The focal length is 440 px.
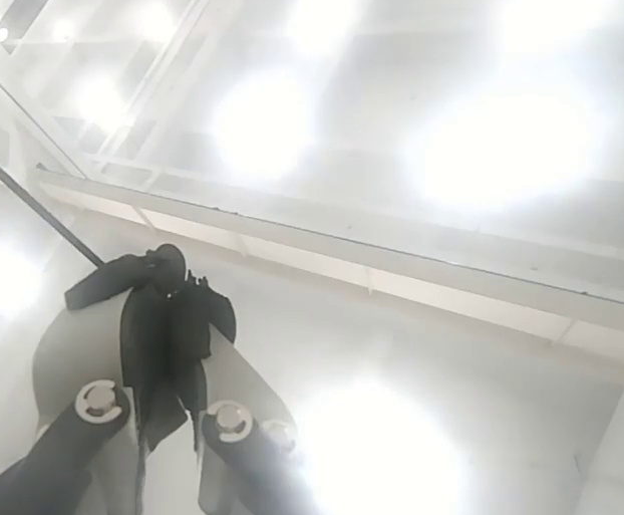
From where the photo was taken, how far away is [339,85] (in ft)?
13.57

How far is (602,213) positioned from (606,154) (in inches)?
14.30

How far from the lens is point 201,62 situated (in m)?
4.25

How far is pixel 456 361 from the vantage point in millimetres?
2936

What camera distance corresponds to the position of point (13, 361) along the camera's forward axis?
347.8 centimetres

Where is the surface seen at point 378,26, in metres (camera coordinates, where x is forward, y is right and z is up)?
(4.264, 0.441, 1.861)

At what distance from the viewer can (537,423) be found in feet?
8.75

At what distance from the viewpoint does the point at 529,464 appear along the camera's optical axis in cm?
253.3

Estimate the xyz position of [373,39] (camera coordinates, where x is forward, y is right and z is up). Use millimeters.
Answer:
(4258, 405, 1762)

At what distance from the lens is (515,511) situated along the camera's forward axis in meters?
2.39

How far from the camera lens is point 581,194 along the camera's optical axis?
3.21 meters

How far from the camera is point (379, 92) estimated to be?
403.8 cm

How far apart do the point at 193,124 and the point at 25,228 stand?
2060mm

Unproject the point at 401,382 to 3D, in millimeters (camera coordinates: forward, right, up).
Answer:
(2901, 489, -774)
